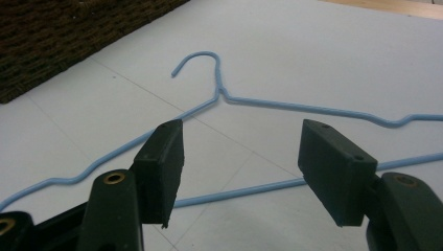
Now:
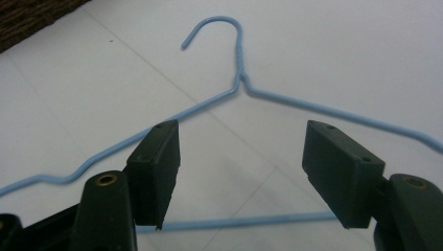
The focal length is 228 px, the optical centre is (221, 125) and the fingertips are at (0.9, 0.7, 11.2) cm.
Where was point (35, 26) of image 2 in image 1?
[51, 72]
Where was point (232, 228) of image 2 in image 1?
[219, 201]
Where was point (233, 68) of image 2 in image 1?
[214, 85]
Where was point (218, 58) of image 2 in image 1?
[201, 79]
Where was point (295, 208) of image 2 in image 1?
[271, 179]
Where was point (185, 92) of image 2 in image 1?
[175, 106]
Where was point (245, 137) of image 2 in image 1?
[226, 132]
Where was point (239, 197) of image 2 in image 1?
[224, 177]
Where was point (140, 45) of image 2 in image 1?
[138, 78]
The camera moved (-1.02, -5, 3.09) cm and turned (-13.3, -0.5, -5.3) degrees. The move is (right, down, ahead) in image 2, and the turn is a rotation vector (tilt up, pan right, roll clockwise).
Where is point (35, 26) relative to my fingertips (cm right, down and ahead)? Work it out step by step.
Match in image 1: (51, 72)
Lens distortion: small
Corrected for the turn = (51, 72) rotated by (13.3, 0.5, 5.3) degrees = (47, -5)
Disparity in y = -5 - 26 = -31 px
Pixels from centre = -5 - 125 = -130 px
Depth = (focal length * move down - pixels from centre * move ahead) / disparity = (228 * (-5) - (-130) * 3.09) / (-31) = (-1140 - (-401.7)) / (-31) = -738.3 / (-31) = 23.8 cm
Right of the camera ~ -19.6 cm
Down from the camera ~ -10.4 cm
Offset = (right, down, depth) - fingertips = (-19.6, -10.4, 23.8) - (0.9, 0.7, 11.2) = (-20.5, -11.1, 12.6) cm
Between the fingers? no
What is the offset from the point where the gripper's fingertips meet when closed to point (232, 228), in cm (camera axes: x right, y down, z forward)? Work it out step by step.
Match in image 1: (219, 201)
Lens distortion: small
Corrected for the turn = (219, 201) rotated by (13.3, 0.5, 5.3) degrees = (217, 145)
Disparity in y = 145 - 228 = -83 px
Pixels from centre = 145 - 125 = 20 px
Depth = (focal length * move down - pixels from centre * move ahead) / disparity = (228 * (-5) - 20 * 3.09) / (-83) = (-1140 - 61.8) / (-83) = -1201.8 / (-83) = 14.5 cm
Right of the camera = (x - centre x) * depth / focal length = (232 - 221) * 14.5 / 228 = 0.7 cm
Down from the camera = (y - centre y) * depth / focal length = (228 - 125) * 14.5 / 228 = 6.6 cm
Offset = (right, down, depth) - fingertips = (0.7, 6.6, 14.5) - (0.9, 0.7, 11.2) = (-0.2, 5.9, 3.3) cm
Between the fingers? no
